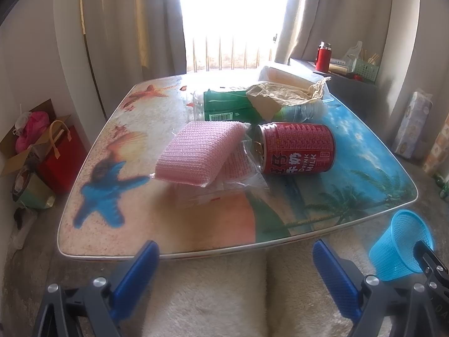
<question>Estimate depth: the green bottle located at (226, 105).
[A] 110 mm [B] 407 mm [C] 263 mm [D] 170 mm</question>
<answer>C</answer>
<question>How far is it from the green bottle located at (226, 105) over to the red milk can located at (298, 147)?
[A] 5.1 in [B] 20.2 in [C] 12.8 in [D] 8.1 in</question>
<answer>A</answer>
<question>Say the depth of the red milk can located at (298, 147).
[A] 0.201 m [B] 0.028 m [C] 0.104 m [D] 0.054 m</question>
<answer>A</answer>
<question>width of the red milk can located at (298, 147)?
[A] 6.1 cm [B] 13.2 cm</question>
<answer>A</answer>
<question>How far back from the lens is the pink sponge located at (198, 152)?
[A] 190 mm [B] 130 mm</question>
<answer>A</answer>
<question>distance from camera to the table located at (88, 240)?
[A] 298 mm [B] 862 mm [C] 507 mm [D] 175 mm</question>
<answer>D</answer>
